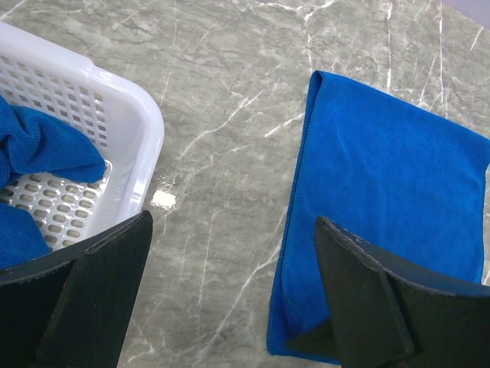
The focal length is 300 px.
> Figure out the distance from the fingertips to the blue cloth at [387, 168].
31.0 cm.
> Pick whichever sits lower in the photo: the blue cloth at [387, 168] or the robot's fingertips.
The robot's fingertips.
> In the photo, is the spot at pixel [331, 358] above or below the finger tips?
Below.
